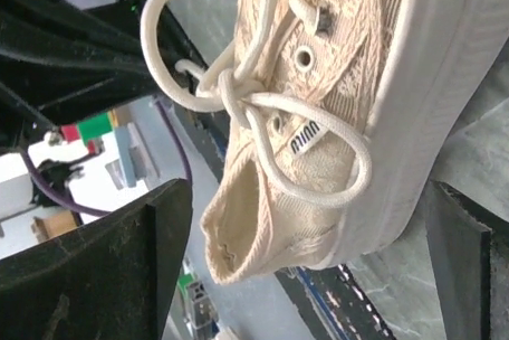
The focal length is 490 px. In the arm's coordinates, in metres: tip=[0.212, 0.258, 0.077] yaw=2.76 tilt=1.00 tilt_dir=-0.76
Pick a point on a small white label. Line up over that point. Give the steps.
Small white label: at (313, 131)
Where the gripper would land: (389, 155)
Gap right in the picture ≈ -0.014 m
Gap up in the picture ≈ 0.011 m
Picture right, in the arm's axes = (cos(yaw), sin(yaw)) = (cos(2.76), sin(2.76)) = (-0.928, 0.372)
Picture up, in the arm's axes = (-sin(yaw), cos(yaw)) = (-0.372, -0.928)
Move = gap right × picture right + gap up × picture up = -0.014 × (-0.928, 0.372) + 0.011 × (-0.372, -0.928) = (0.009, -0.015) m
New position = tip + move = (0.212, 0.258) + (0.009, -0.015) = (0.221, 0.243) m
Length of the move = √(0.009² + (-0.015)²) = 0.017 m
Lined up before moving (within 0.02 m)? 0.017 < 0.02, so yes
